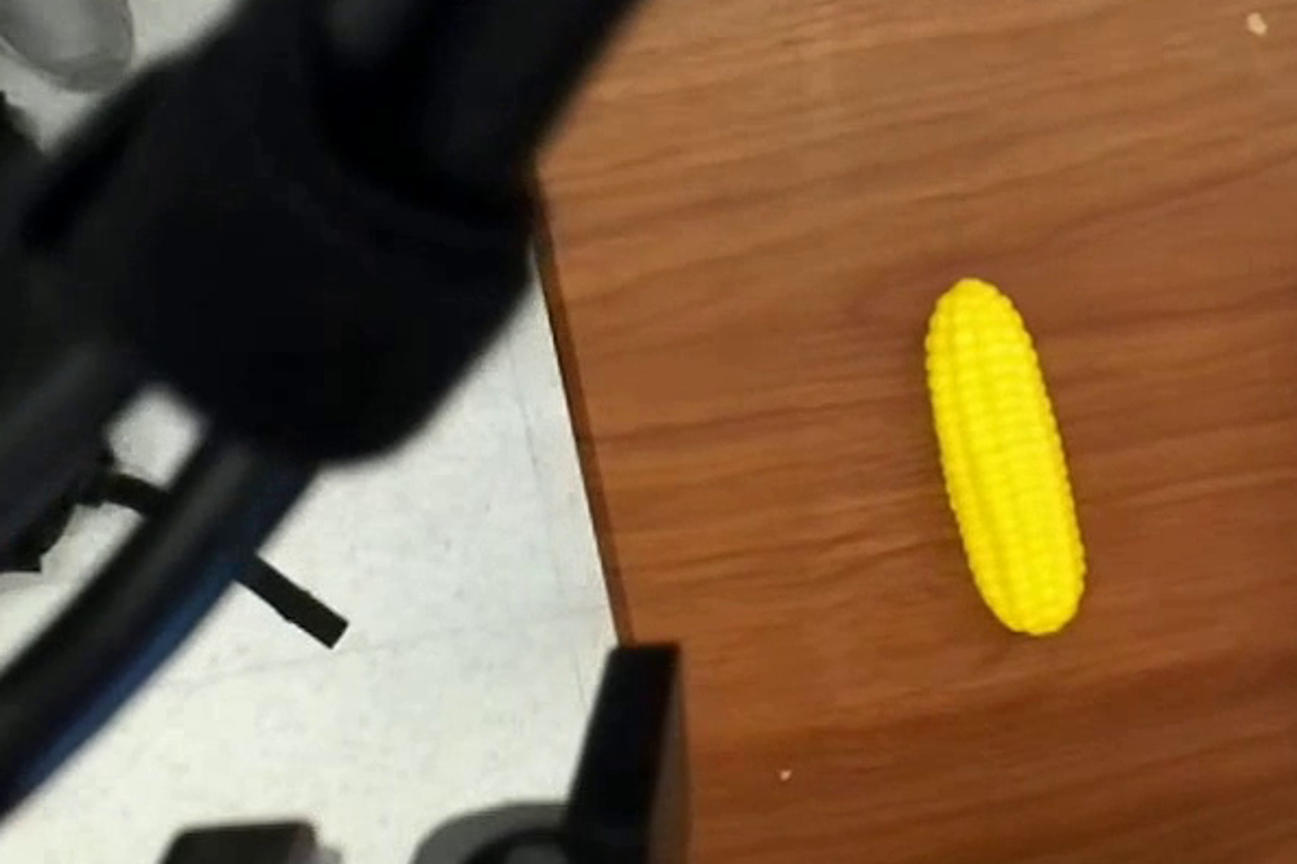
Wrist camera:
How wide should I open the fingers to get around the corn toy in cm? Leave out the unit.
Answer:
3.1
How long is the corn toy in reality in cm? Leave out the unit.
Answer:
9.3
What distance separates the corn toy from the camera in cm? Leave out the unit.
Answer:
40.5
